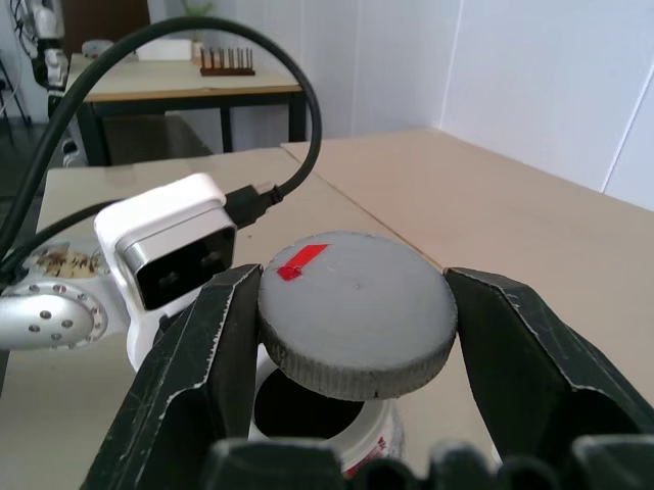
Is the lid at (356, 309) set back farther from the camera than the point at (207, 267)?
No
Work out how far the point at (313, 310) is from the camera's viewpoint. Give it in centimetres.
Estimated at 9.2 centimetres.
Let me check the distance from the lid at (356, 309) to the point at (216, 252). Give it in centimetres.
Best guess: 9.1 centimetres.
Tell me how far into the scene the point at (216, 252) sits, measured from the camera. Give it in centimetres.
I'd estimate 16.7 centimetres.
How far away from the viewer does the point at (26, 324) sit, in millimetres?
Maybe 205 millimetres.
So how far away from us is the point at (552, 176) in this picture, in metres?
0.711 metres.
